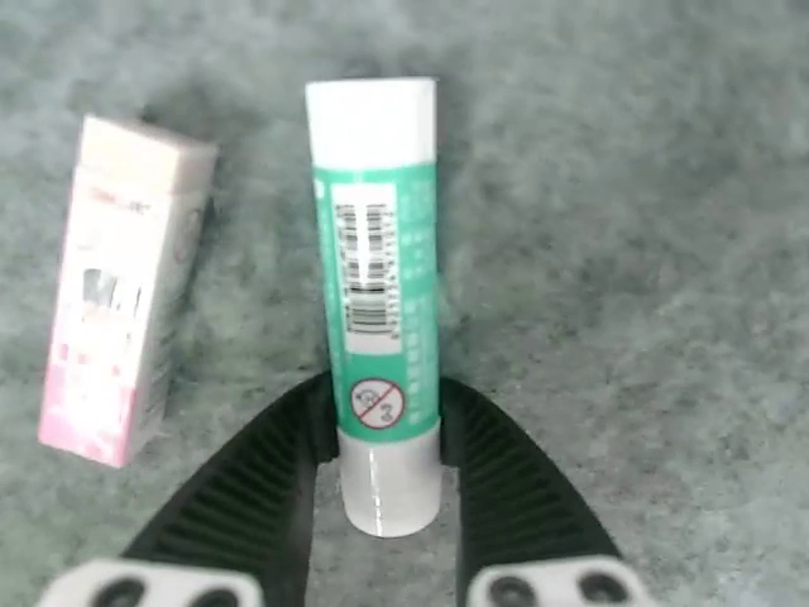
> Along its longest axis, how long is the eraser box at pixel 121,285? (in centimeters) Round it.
around 6 centimeters
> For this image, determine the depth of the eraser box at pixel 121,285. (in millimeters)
around 94 millimeters
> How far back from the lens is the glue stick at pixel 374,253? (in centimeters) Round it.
around 9 centimeters
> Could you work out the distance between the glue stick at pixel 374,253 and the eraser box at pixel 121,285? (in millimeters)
around 42 millimeters
